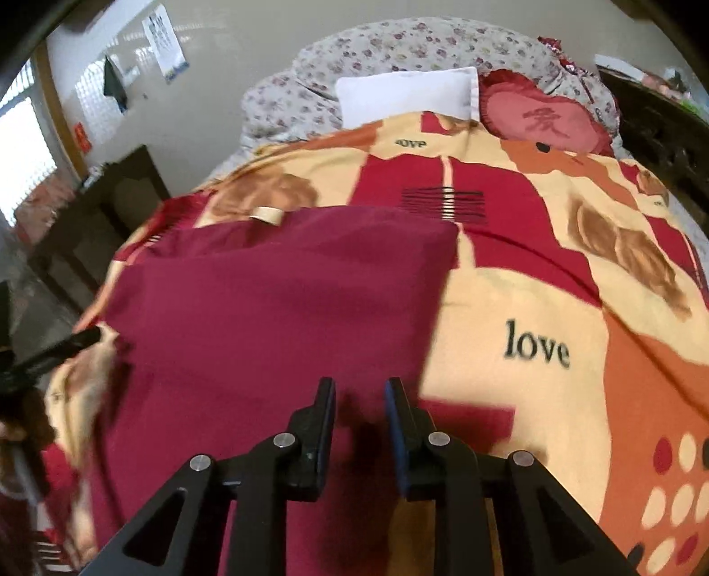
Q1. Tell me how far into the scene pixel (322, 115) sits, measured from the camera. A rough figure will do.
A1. Close to 75 centimeters.

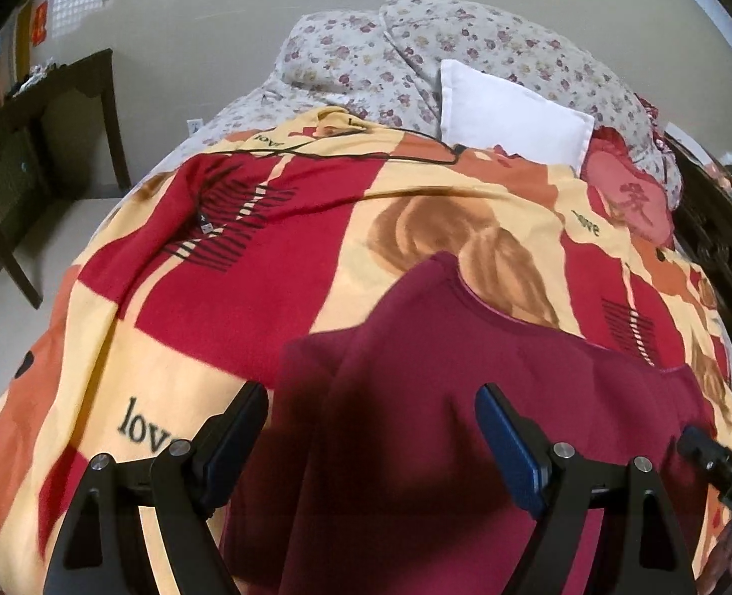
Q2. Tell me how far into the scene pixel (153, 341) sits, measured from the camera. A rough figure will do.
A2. Close to 17 centimeters.

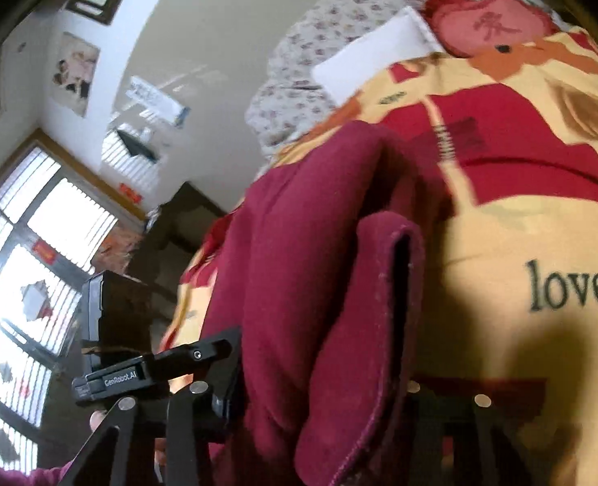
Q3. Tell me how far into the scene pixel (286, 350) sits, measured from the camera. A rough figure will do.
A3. Close to 8 centimeters.

